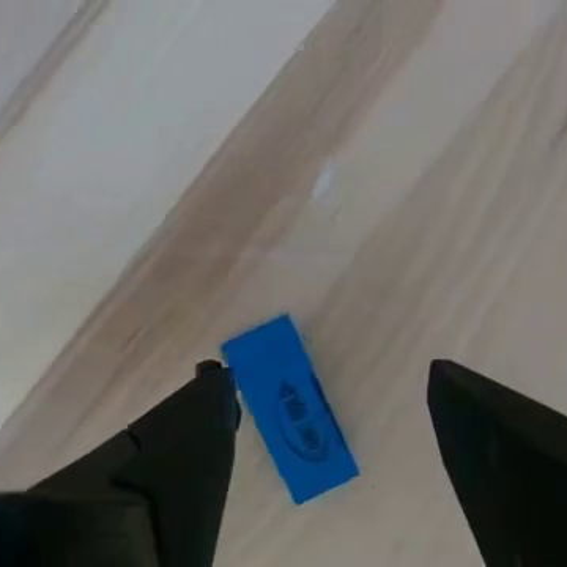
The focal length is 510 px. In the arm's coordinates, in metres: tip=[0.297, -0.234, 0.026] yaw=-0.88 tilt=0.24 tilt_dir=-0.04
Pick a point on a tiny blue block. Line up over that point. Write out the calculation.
Tiny blue block: pixel (290, 405)
Spot straight below the gripper: (303, 342)
Offset right in the image: about -0.003 m
Offset up in the image: about -0.017 m
Image right, in the arm's axes = (cos(yaw), sin(yaw)) = (cos(-0.88), sin(-0.88)) = (0.637, -0.771)
Image up, in the arm's axes = (-sin(yaw), cos(yaw)) = (0.771, 0.637)
Move = offset right * image right + offset up * image up = -0.003 * (0.637, -0.771) + (-0.017) * (0.771, 0.637) = (-0.015, -0.009) m
Goal = tip + move = (0.297, -0.234) + (-0.015, -0.009) = (0.282, -0.243) m
Length of the move = sqrt((-0.015)^2 + (-0.009)^2) = 0.017 m
Already lined up (within 0.02 m)? 0.017 < 0.02, so yes
